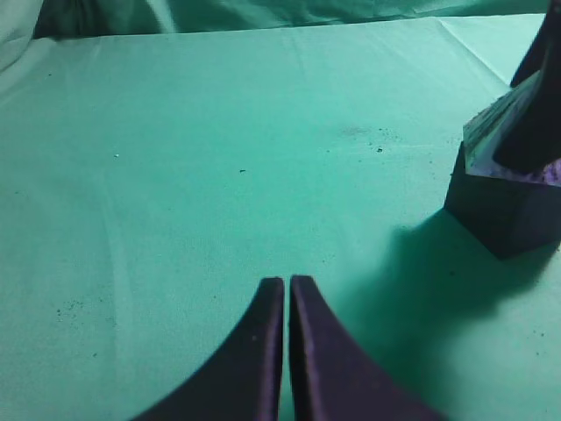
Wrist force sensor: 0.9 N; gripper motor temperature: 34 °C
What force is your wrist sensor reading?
My wrist force sensor reads 0.9 N.

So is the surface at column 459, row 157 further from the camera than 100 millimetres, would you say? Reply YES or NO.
YES.

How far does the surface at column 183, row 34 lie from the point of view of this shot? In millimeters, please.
About 629 millimetres.

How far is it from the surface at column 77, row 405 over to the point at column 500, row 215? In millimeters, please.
About 267 millimetres.

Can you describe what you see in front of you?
I see a broad, mostly bare teal-green surface with a few small dark specks on it. At the right edge there is a dark, box-like object with green and purple parts, partly covered by a black shape and casting a shadow. The dark tips of my gripper show at the bottom of the view.

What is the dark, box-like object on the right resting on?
A green, teal-tinted surface

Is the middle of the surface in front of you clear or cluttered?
Mostly clear

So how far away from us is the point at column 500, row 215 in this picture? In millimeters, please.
About 273 millimetres.

